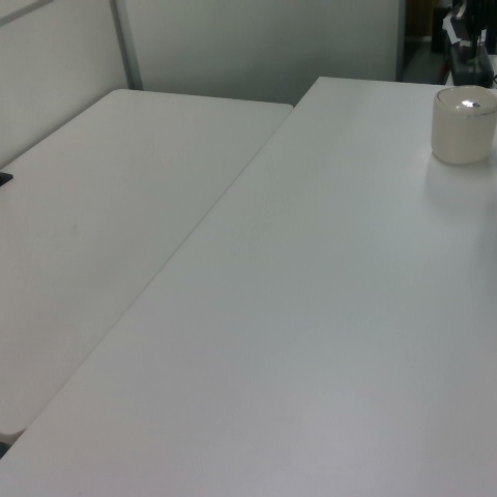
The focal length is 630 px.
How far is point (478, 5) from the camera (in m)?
1.078
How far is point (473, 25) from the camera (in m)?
1.106
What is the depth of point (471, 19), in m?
1.095
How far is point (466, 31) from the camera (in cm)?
109.0
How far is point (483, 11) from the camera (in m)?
1.105
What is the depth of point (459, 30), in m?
1.097
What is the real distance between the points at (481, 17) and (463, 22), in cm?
6.7
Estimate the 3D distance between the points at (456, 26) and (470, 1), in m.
0.045
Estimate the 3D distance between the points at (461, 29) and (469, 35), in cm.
2.1
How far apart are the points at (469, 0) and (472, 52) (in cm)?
10.5
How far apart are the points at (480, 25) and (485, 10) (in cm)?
2.6
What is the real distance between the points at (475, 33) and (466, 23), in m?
0.054
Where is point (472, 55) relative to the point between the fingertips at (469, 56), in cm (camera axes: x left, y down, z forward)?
-0.2, 0.2, -1.3
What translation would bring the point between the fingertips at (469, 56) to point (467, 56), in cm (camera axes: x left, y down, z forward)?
0.7, 0.4, -1.2
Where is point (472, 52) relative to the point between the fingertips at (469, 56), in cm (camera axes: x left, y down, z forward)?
-0.1, -0.2, -1.7
